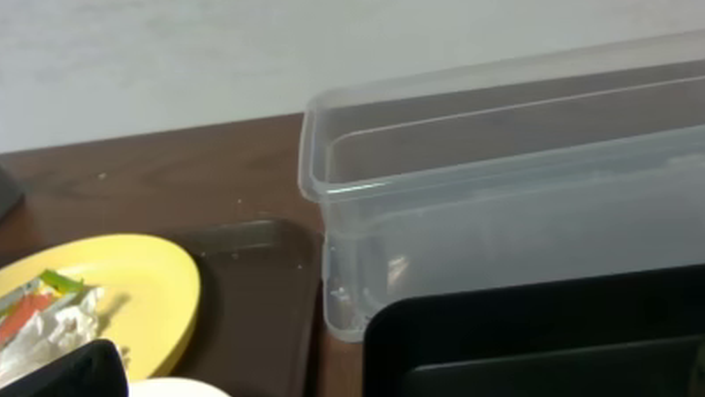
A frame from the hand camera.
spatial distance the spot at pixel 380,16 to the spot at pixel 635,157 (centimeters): 35.4
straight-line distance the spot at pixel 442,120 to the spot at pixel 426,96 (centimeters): 2.0
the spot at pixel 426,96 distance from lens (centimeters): 38.1
